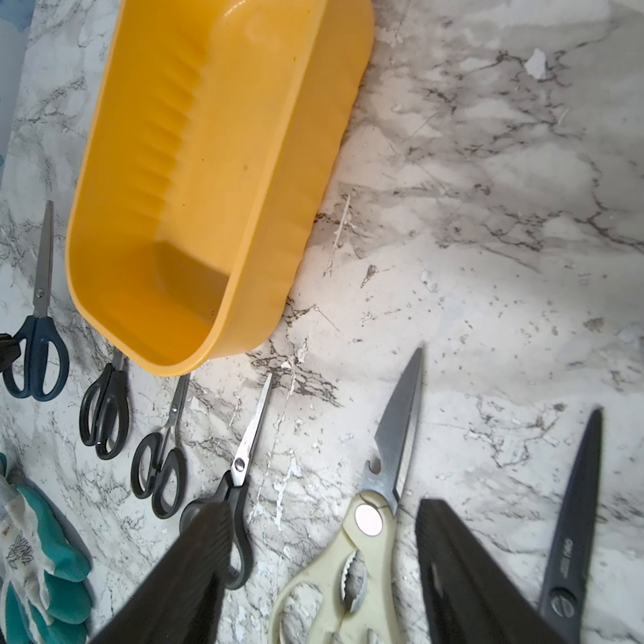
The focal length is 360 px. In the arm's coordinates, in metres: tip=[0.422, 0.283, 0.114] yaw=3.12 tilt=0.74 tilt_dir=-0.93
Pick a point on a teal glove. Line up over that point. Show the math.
Teal glove: pixel (44, 595)
Going straight down, the gripper lands at: (415, 444)
Gap right in the picture ~ -0.332 m
Gap up in the picture ~ -0.160 m
Picture right, in the arm's axes = (cos(yaw), sin(yaw)) = (cos(3.12), sin(3.12)) = (-1.000, 0.022)
Picture up, in the arm's axes = (-sin(yaw), cos(yaw)) = (-0.022, -1.000)
Move = gap right * picture right + gap up * picture up = -0.332 * (-1.000, 0.022) + (-0.160) * (-0.022, -1.000) = (0.336, 0.153) m
Goal = tip + move = (0.422, 0.283) + (0.336, 0.153) = (0.758, 0.436) m
Length of the move = sqrt(0.336**2 + 0.153**2) = 0.369 m
Lined up to begin with (within 0.02 m)? 0.369 >= 0.02, so no
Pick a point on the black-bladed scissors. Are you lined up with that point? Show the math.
Black-bladed scissors: pixel (104, 401)
Going straight down, the gripper lands at: (415, 444)
Gap right in the picture ~ -0.268 m
Gap up in the picture ~ 0.004 m
Picture right, in the arm's axes = (cos(yaw), sin(yaw)) = (cos(3.12), sin(3.12)) = (-1.000, 0.022)
Picture up, in the arm's axes = (-sin(yaw), cos(yaw)) = (-0.022, -1.000)
Move = gap right * picture right + gap up * picture up = -0.268 * (-1.000, 0.022) + 0.004 * (-0.022, -1.000) = (0.268, -0.010) m
Goal = tip + move = (0.422, 0.283) + (0.268, -0.010) = (0.690, 0.273) m
Length of the move = sqrt(0.268**2 + (-0.010)**2) = 0.268 m
Lined up (within 0.02 m)? 0.268 >= 0.02, so no
